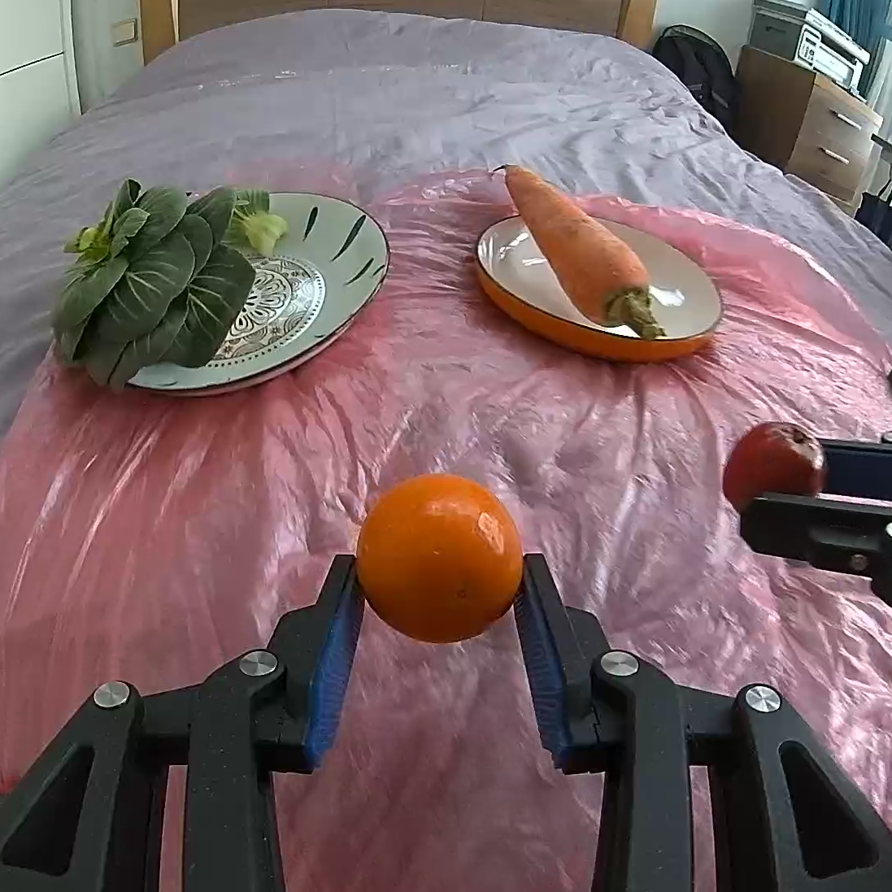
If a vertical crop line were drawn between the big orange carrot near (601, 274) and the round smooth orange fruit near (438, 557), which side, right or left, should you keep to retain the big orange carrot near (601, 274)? right
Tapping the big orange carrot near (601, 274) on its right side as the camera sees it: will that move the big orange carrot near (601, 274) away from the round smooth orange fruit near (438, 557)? no
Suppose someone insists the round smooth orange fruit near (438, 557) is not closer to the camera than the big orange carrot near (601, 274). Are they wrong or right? wrong
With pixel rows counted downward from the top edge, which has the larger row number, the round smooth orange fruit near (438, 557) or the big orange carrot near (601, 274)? the round smooth orange fruit
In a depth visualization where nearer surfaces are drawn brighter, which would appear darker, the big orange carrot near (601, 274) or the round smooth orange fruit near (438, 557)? the big orange carrot
